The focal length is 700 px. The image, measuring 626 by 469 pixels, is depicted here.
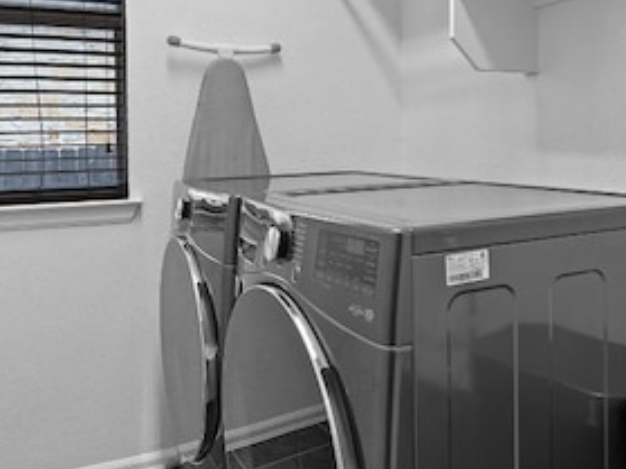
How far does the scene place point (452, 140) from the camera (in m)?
2.18

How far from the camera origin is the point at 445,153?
7.29 ft

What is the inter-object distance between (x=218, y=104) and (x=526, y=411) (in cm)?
149

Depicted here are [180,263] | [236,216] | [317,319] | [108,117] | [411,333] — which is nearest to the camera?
[411,333]

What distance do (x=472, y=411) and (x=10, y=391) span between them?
1726 millimetres

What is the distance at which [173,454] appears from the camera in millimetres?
2341

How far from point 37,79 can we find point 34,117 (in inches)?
4.6

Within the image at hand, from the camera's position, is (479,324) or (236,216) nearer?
(479,324)

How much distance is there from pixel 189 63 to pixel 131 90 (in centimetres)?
20

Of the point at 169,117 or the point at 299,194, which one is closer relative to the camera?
the point at 299,194

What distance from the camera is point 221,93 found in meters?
2.19

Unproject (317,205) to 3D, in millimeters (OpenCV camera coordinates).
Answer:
(12, -55, 1248)

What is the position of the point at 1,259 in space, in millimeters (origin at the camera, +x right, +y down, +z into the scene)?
(-917, 61, 2206)

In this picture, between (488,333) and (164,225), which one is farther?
(164,225)

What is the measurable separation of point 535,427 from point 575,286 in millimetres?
212

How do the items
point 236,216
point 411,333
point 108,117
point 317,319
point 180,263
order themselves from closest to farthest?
point 411,333, point 317,319, point 236,216, point 180,263, point 108,117

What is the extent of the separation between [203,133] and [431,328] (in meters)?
1.43

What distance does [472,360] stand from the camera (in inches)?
37.7

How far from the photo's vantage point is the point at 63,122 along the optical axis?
7.28 feet

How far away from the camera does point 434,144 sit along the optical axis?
90.3 inches

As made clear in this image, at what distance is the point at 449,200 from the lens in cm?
128

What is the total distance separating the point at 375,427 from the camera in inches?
37.3

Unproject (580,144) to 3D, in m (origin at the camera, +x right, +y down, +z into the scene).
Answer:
(0.64, -0.22, 1.61)
